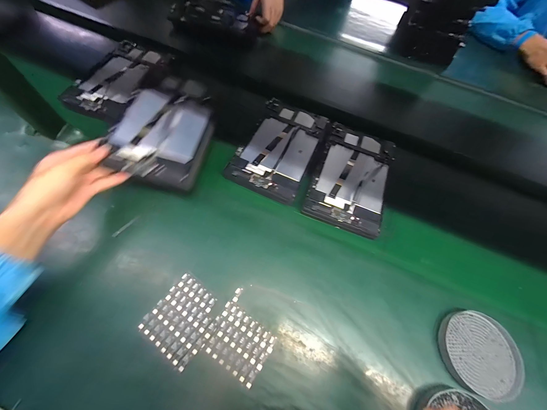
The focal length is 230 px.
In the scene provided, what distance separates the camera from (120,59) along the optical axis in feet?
1.87

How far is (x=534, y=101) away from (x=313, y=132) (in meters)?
0.91

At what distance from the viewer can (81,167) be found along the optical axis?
0.34 meters

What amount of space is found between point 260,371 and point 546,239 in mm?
1419

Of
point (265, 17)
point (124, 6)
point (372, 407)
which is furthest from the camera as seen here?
point (124, 6)

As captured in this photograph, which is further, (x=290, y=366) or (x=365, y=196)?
(x=365, y=196)

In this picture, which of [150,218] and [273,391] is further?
[150,218]

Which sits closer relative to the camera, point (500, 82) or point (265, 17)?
point (265, 17)

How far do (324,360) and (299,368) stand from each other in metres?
0.04

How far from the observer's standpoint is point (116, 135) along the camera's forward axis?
39.7 centimetres

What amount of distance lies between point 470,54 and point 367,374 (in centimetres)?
115.7

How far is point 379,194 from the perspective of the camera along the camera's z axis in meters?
0.47

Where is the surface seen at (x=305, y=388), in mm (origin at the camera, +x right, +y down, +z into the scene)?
(45, 259, 324)

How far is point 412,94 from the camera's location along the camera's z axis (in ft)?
2.77

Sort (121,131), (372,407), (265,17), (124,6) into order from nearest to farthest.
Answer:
(372,407), (121,131), (265,17), (124,6)

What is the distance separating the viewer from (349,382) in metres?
0.33

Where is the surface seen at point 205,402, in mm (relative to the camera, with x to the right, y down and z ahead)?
(-90, 262, 304)

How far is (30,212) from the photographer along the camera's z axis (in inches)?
11.93

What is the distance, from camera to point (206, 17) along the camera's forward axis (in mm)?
727

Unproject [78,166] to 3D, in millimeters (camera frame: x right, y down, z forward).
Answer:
(-290, -57, 341)

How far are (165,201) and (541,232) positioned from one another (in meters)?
1.51

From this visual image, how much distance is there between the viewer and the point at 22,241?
11.88 inches

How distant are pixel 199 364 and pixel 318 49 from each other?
1.27 metres
